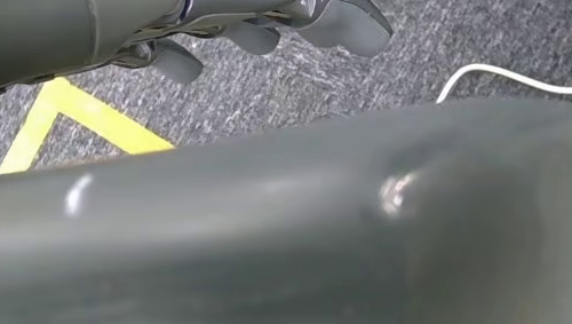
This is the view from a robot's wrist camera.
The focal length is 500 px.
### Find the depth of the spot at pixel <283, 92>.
39.3 in

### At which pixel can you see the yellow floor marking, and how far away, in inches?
<57, 99>, 39.8 in

